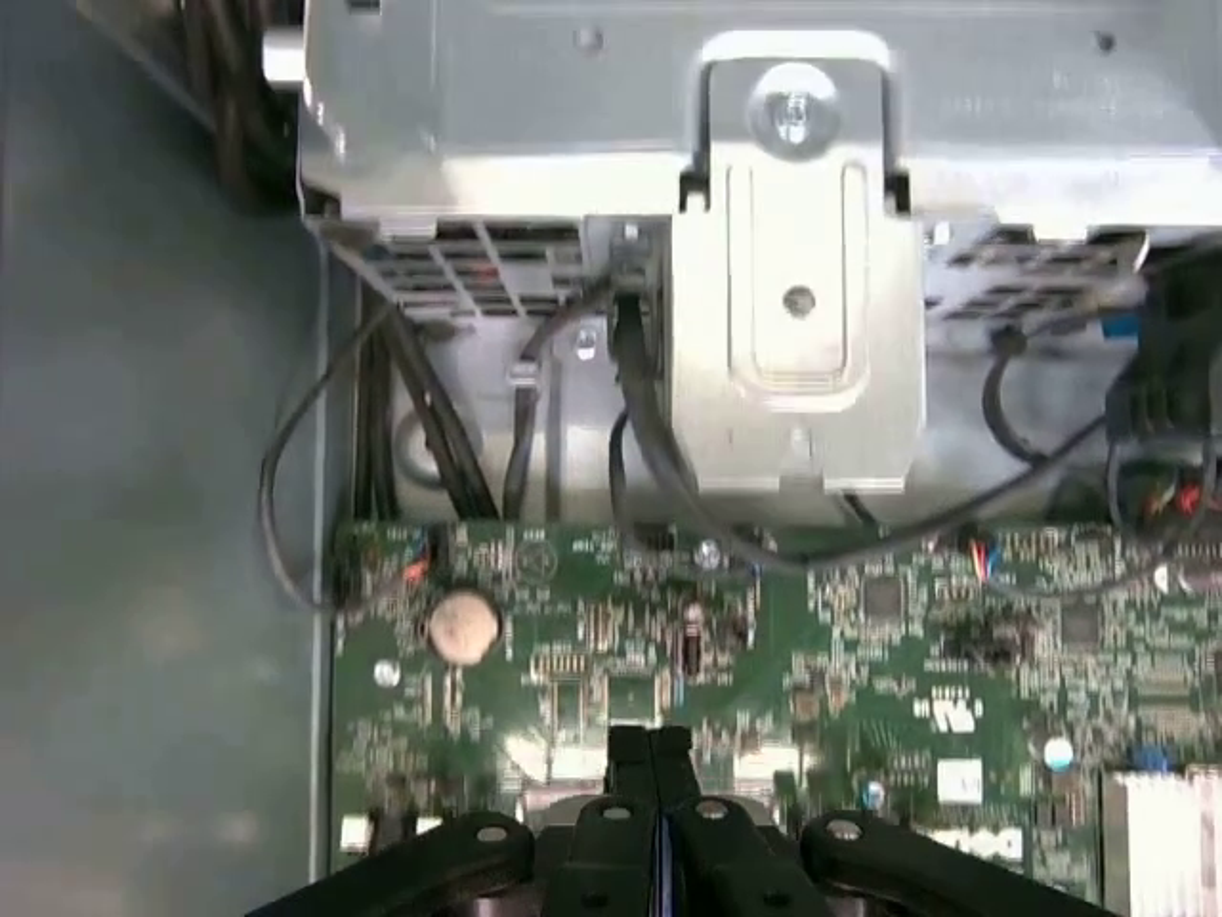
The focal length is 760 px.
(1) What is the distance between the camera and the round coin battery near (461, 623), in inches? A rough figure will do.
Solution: 9 in
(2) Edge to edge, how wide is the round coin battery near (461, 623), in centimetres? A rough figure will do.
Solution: 2 cm
